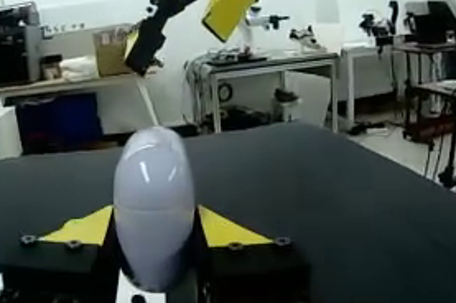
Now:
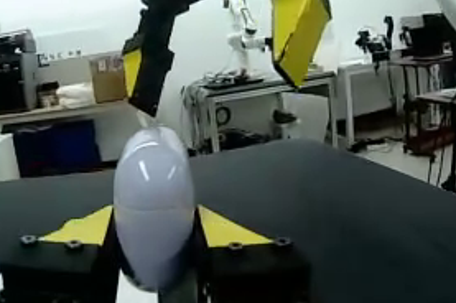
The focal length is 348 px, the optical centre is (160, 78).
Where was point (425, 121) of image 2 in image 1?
[426, 107]
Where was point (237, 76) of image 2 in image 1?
[241, 54]
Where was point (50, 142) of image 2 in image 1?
[52, 114]
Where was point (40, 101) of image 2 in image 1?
[43, 73]
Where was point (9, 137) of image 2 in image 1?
[11, 110]
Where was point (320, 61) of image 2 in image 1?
[323, 42]
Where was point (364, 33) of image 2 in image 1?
[369, 16]
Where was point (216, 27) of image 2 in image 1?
hidden
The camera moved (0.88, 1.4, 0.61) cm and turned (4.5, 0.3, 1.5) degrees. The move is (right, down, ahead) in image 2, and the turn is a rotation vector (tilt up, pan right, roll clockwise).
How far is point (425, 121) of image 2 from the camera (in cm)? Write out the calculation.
Match in image 1: (426, 107)
Lens distortion: too large to triangulate
Depth ~ 252.1 cm
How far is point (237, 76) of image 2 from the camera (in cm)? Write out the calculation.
Match in image 1: (241, 54)
Lens distortion: small
Corrected for the turn = (241, 54) rotated by (-4.5, -0.3, -1.5) degrees = (239, 79)
Disparity in y = 79 - 76 = 3 px, too small to triangulate
Depth ~ 244.5 cm
